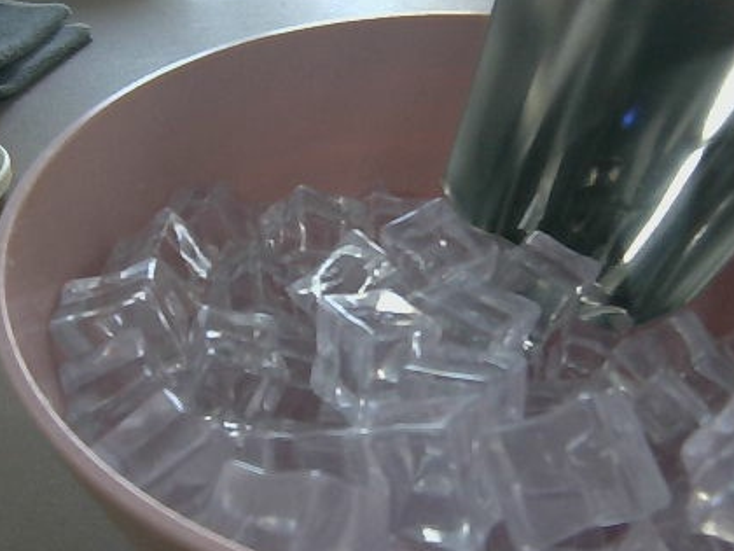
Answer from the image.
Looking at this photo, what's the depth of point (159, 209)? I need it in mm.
The estimated depth of point (159, 209) from the camera is 227 mm.
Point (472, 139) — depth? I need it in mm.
Point (472, 139) has a depth from the camera of 221 mm.
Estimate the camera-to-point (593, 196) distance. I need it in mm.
From the viewpoint of this photo, point (593, 196) is 201 mm away.
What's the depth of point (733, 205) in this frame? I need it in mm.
The depth of point (733, 205) is 196 mm.
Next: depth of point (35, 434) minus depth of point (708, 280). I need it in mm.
Point (35, 434) is more remote from the camera than point (708, 280) by 33 mm.
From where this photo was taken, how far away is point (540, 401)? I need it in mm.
Looking through the camera, point (540, 401) is about 191 mm away.
